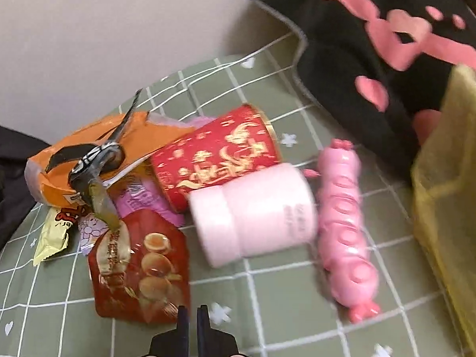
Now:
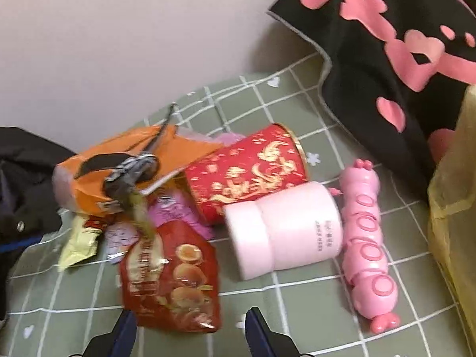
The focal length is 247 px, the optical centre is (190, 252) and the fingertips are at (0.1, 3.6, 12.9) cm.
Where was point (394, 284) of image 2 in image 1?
[373, 270]
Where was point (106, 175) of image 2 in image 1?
[72, 167]
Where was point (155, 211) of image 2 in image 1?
[124, 200]
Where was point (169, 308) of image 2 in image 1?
[137, 299]
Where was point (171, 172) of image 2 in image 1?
[137, 160]
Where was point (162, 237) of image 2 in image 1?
[128, 226]
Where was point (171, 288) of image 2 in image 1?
[138, 278]
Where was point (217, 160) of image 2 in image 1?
[183, 145]
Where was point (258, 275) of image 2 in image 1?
[228, 262]
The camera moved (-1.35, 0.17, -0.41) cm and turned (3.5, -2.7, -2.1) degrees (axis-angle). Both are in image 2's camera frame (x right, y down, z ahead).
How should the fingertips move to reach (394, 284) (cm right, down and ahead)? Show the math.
In image 1: (373, 270)
Lens distortion: too large to triangulate
Depth by eye ≈ 10.9 cm
Right of the camera ≈ 12.2 cm
Down from the camera ≈ 1.9 cm
Offset = (right, down, depth) − fingertips = (12.2, 1.9, 10.9) − (0.1, 3.6, 12.9) = (12.1, -1.7, -2.0) cm
Between the fingers? no
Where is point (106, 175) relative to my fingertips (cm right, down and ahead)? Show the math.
In image 1: (72, 167)
Lens distortion: too large to triangulate
Depth by eye ≈ 17.3 cm
Right of the camera ≈ -6.4 cm
Down from the camera ≈ -5.8 cm
Offset = (right, down, depth) − fingertips = (-6.4, -5.8, 17.3) − (0.1, 3.6, 12.9) = (-6.5, -9.4, 4.4) cm
Between the fingers? no
